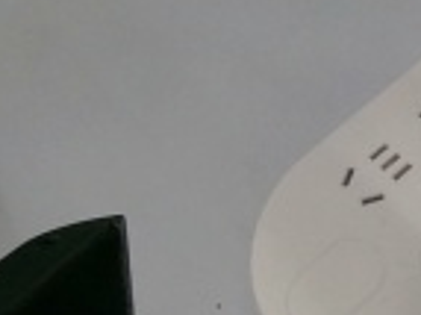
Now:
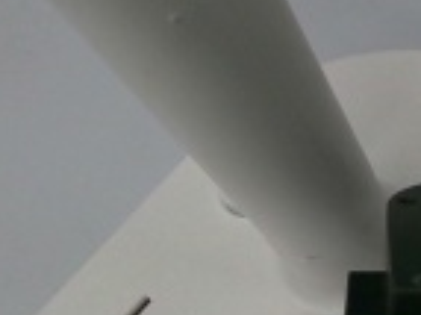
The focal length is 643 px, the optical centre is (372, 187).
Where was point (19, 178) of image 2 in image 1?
[295, 42]
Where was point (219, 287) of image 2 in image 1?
out of view
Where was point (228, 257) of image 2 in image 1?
out of view
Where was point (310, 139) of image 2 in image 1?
out of view
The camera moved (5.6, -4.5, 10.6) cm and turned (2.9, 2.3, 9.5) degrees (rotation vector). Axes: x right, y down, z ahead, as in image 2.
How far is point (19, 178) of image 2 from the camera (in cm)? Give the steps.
In image 1: (295, 42)
Lens distortion: small
Without the rotation = (295, 42) rotated by (-2.9, -2.3, -9.5) degrees = (249, 92)
Disparity in x = 249 - 19 = 230 px
Pixels from centre = 249 - 372 = -123 px
Depth = (focal length · move right - pixels from centre · move ahead) / disparity = (643 · 5.6 - (-123) · 10.6) / 230 = (3600.8 - (-1303.8)) / 230 = 4904.6 / 230 = 21.3 cm
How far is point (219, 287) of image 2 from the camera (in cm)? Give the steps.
In image 1: out of view, so can't triangulate
Depth ≈ 12.8 cm
